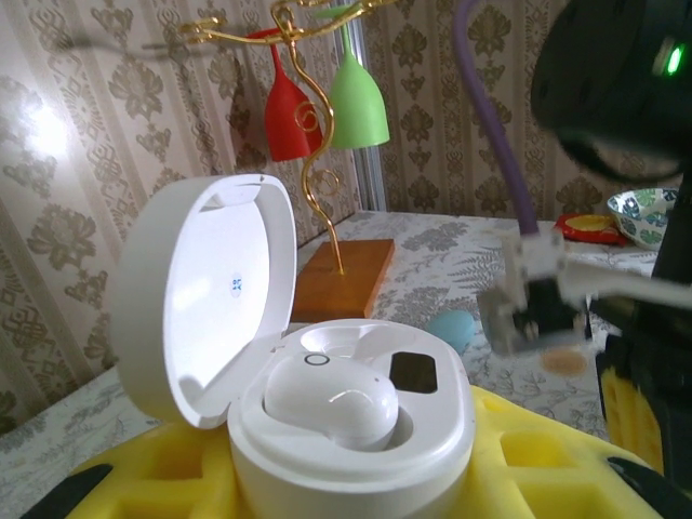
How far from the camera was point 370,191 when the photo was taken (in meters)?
0.89

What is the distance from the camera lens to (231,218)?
0.09 m

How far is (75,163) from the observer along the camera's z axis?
1.507 feet

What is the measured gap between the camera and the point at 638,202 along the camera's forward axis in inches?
22.91

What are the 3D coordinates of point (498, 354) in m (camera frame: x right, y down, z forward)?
(0.063, 0.040, 0.177)

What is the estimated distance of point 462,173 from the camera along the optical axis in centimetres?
78.6

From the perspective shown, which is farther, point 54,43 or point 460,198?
point 460,198

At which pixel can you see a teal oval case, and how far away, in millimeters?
[449,328], 416 millimeters

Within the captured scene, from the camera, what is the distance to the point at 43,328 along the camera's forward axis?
449 mm

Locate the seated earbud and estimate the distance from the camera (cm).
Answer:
(329, 400), 6.1 cm

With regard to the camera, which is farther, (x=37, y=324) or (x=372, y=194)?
(x=372, y=194)

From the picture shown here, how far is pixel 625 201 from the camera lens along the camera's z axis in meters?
0.58

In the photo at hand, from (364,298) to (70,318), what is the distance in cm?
33.6

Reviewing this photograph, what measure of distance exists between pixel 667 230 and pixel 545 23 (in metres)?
0.57

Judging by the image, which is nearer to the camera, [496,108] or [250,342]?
[250,342]

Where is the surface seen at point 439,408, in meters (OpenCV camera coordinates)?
(0.014, 0.023, 0.065)

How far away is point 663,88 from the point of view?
0.13 meters

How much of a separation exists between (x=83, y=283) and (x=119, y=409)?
153 millimetres

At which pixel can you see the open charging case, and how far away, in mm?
[207, 314], 79 mm

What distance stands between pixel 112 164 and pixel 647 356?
1.752 feet
